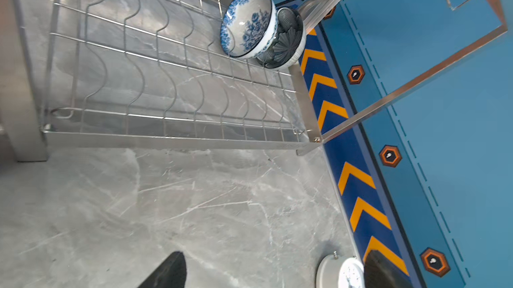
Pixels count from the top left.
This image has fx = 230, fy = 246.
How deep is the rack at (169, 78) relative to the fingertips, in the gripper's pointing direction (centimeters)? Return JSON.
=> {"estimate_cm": 28.3}
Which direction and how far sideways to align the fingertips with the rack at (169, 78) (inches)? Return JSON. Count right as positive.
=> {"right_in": -6.5}
